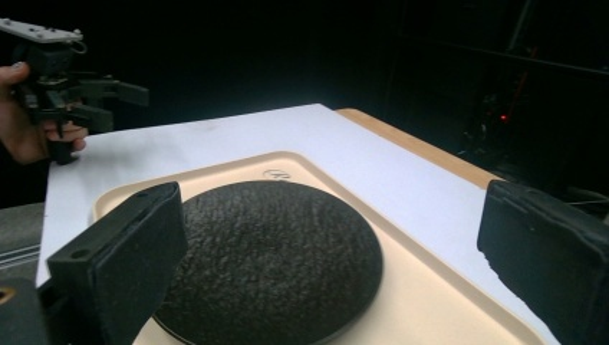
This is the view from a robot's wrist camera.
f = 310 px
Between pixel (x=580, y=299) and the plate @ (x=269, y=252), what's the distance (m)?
0.251 m
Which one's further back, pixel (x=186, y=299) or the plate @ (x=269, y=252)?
The plate @ (x=269, y=252)
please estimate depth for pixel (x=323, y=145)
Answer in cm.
53.0 cm
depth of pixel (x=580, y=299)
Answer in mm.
61 mm
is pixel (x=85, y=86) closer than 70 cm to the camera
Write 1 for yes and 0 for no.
1
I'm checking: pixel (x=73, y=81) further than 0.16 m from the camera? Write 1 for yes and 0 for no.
1
